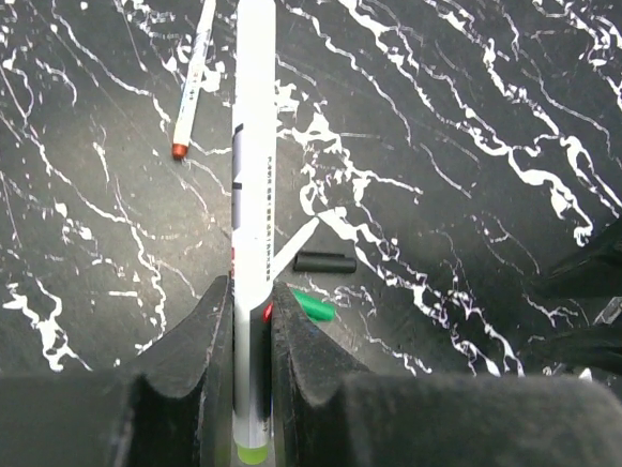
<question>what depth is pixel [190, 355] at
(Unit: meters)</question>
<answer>0.081 meters or so.</answer>
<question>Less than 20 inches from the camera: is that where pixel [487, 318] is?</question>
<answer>yes</answer>
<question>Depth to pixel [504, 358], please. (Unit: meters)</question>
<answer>It's about 0.338 meters away.</answer>
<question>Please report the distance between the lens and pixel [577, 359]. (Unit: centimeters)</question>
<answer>It's roughly 24.9 centimeters from the lens.</answer>
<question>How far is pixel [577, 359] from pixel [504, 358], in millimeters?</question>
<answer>Roughly 92 millimeters in a straight line.</answer>
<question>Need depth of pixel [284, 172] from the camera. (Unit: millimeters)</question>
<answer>About 319 millimeters from the camera.</answer>
